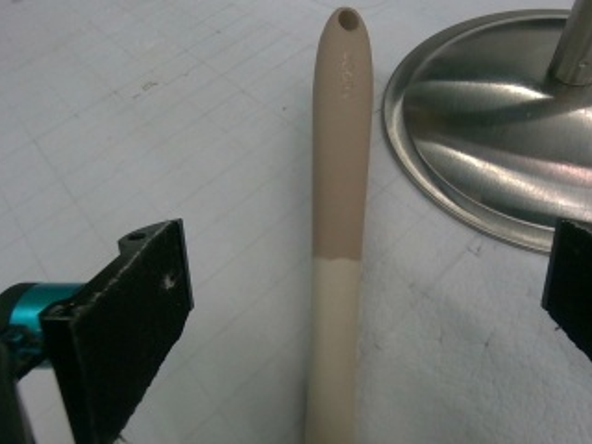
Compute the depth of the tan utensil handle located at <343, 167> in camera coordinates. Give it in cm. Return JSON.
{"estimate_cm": 13.5}
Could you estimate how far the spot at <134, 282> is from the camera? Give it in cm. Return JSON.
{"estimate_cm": 7.3}
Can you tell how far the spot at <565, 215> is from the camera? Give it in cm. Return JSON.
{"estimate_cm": 13.3}
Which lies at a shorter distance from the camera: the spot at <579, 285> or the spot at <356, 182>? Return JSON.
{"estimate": "spot at <579, 285>"}
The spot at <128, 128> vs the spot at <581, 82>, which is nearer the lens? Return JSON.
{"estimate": "spot at <581, 82>"}
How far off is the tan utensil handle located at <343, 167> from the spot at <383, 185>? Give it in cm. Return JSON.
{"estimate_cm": 3.1}
